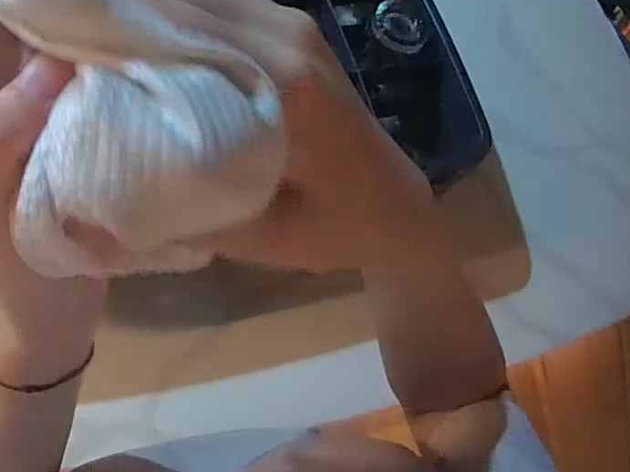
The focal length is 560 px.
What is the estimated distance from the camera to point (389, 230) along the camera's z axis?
194 millimetres

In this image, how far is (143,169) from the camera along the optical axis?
4.18 inches

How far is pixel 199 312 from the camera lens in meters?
0.515

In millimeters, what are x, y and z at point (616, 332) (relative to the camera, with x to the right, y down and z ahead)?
(1059, 329, 1711)

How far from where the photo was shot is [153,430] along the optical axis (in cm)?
48.5

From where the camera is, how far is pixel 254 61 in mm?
125

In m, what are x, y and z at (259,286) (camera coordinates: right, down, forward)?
(-0.050, 0.045, 0.512)

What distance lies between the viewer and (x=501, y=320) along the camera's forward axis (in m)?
0.609

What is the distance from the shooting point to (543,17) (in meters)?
0.737

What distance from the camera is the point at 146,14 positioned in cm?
11.1

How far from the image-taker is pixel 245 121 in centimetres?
11.7
